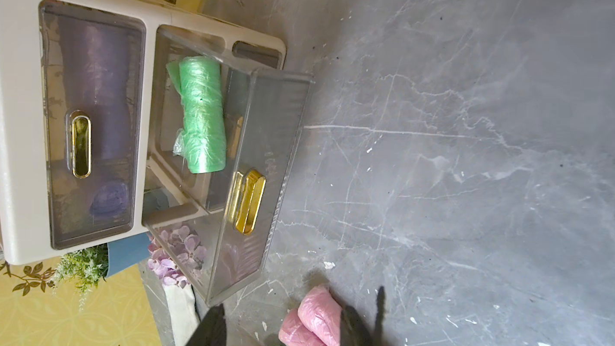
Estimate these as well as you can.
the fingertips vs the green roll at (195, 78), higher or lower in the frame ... lower
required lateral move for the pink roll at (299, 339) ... right
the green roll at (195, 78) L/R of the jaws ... left
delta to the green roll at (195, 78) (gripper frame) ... left 3.0 inches / up 1.1 inches / forward 8.2 inches
